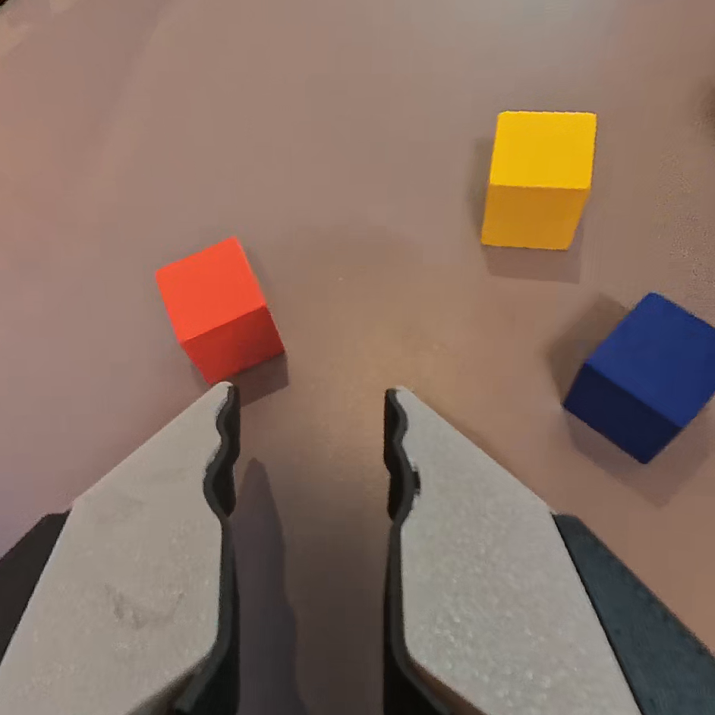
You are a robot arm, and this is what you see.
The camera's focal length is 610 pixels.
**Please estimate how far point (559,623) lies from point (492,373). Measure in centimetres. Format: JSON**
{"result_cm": 10.3}

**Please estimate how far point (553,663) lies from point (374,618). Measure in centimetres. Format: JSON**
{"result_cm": 8.3}

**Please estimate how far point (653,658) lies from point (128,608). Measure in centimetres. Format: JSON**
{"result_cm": 6.4}

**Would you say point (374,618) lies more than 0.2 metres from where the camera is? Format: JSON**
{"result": false}

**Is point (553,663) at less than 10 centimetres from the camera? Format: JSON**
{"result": true}

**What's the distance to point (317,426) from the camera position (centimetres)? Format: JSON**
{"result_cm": 17.1}

